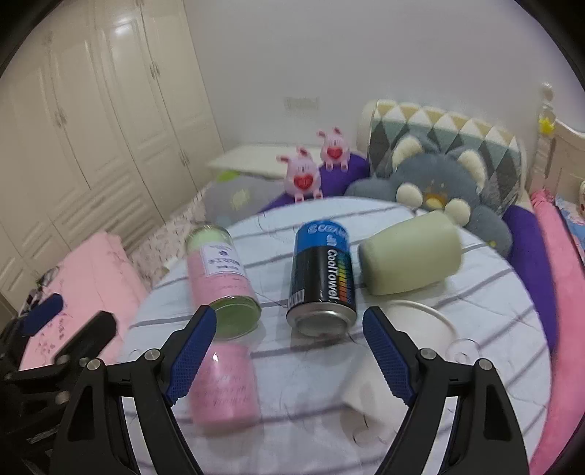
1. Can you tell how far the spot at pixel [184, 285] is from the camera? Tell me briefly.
29 centimeters.
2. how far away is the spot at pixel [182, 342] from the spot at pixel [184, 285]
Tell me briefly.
About 23 centimeters.
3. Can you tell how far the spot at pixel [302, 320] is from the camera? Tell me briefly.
Close to 18 centimeters.
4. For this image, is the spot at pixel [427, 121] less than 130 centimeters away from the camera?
Yes.
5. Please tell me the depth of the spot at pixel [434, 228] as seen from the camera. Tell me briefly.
Roughly 19 centimeters.
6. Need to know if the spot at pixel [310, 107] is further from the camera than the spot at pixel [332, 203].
Yes.
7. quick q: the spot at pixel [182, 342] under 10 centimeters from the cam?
Yes.
